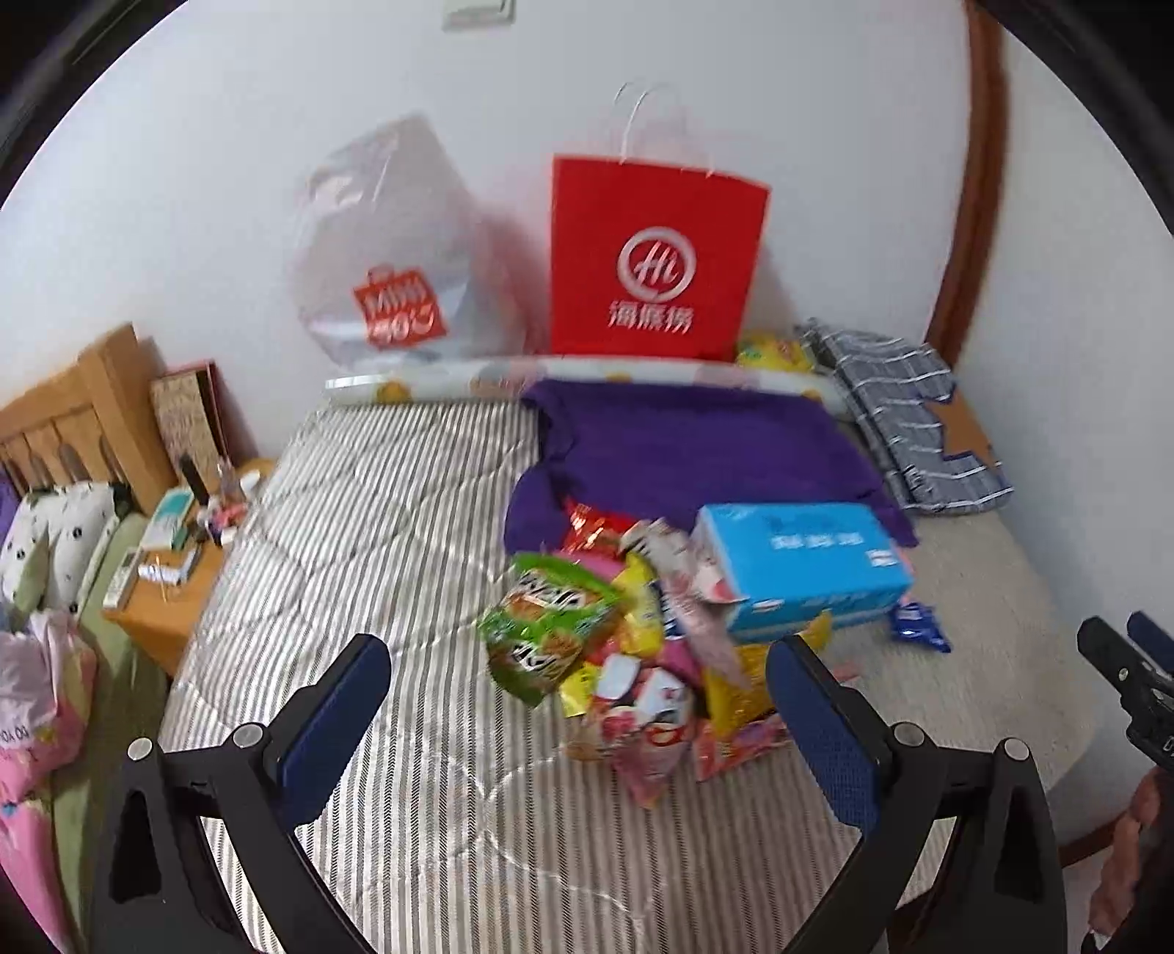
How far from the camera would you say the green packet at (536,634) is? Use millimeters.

The camera is 217 mm from the green packet at (536,634).

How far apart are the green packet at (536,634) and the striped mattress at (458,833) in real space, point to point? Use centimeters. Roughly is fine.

It comes to 12 cm.

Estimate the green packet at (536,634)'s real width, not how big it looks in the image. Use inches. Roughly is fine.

Maybe 2 in.

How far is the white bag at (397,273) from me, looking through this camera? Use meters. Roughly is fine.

The camera is 0.39 m from the white bag at (397,273).

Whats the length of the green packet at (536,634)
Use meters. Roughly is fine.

It comes to about 0.07 m.

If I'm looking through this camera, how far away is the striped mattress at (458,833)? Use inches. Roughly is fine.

7 in, roughly.

